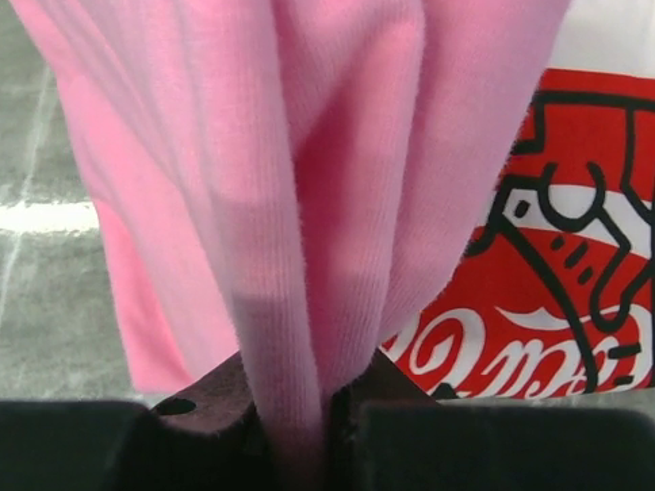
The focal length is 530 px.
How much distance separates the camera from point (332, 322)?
87 mm

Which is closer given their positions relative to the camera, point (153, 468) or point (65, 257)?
point (153, 468)

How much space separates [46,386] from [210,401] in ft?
0.78

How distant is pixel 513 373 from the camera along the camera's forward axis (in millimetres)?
273

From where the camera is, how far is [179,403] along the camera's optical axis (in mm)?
75

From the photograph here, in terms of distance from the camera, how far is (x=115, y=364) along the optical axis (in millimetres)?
275

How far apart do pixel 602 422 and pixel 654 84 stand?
11.94 inches

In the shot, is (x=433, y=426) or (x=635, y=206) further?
(x=635, y=206)

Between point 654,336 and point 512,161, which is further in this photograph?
point 654,336

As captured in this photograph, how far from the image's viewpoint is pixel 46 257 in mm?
266

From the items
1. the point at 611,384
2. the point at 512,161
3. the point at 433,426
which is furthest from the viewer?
the point at 611,384

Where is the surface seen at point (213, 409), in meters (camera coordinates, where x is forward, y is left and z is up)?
(0.073, 0.016, -0.022)

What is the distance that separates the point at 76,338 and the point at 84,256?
0.140 ft

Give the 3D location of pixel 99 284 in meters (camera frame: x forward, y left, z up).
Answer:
(0.271, 0.115, -0.020)

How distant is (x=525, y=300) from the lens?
0.886 ft

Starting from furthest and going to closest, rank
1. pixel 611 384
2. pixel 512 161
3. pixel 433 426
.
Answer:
pixel 611 384
pixel 512 161
pixel 433 426

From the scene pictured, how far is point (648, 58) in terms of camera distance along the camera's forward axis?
27.5 centimetres

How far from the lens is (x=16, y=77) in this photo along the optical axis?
25.6 centimetres

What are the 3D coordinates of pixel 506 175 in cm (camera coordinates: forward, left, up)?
(26.2, -8.9, 3.5)

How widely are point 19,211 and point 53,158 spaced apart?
3.1 centimetres

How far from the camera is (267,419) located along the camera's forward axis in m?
0.07

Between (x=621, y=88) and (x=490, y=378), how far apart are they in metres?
0.17
